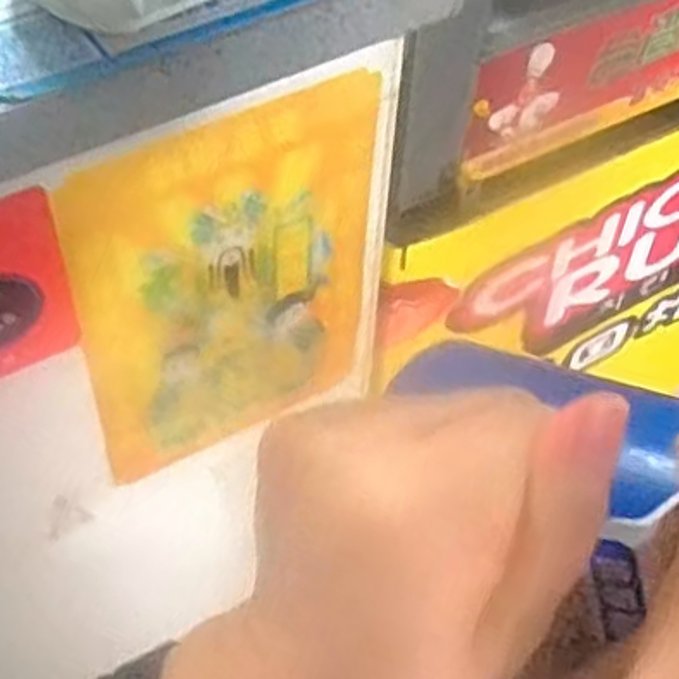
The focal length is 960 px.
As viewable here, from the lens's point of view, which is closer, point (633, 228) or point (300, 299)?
point (300, 299)

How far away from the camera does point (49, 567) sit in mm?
651

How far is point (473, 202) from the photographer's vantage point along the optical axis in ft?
2.288

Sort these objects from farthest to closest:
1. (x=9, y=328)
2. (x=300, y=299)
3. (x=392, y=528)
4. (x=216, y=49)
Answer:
1. (x=300, y=299)
2. (x=9, y=328)
3. (x=216, y=49)
4. (x=392, y=528)

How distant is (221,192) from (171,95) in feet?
0.314

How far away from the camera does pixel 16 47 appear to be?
15.98 inches

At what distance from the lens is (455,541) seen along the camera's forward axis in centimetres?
21.5

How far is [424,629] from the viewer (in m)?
0.220

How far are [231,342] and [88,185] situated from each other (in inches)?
7.13

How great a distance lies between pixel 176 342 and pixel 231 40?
210 millimetres

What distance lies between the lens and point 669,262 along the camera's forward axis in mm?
923

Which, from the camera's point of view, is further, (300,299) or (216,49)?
(300,299)

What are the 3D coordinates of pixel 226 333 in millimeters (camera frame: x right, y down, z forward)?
(-71, -4, 593)

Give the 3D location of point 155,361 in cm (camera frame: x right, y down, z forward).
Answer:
(-11.1, 1.3, 56.9)

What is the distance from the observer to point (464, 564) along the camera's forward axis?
8.51 inches

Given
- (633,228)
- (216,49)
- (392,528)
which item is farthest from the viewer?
(633,228)

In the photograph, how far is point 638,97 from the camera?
2.404 feet

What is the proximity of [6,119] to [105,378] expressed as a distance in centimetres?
20.5

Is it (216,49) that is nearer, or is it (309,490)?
(309,490)

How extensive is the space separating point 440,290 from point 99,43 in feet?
1.261

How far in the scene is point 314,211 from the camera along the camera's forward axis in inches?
22.08

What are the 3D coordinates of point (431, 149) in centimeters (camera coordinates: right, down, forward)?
(6.1, -12.8, 64.4)

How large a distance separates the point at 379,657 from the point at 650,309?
2.671ft
